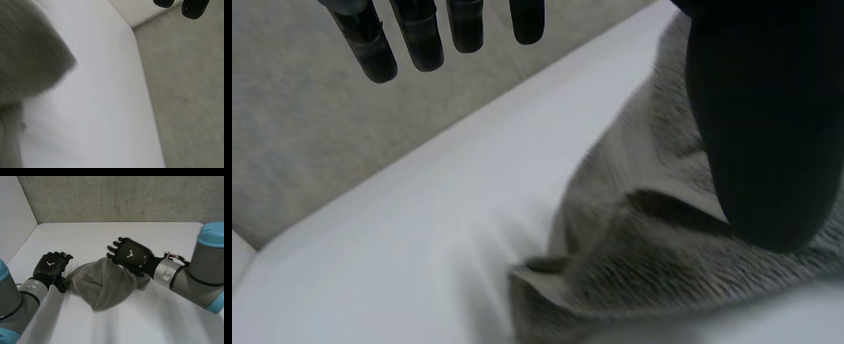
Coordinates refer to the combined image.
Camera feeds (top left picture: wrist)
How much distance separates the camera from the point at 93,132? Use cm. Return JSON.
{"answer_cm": 43.2}
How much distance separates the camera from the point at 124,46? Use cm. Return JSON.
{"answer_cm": 78.6}
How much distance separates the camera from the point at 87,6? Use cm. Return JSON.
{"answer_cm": 64.8}
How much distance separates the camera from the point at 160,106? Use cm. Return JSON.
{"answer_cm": 75.8}
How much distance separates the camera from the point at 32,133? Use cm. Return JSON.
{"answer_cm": 30.8}
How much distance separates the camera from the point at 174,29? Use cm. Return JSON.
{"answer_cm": 85.9}
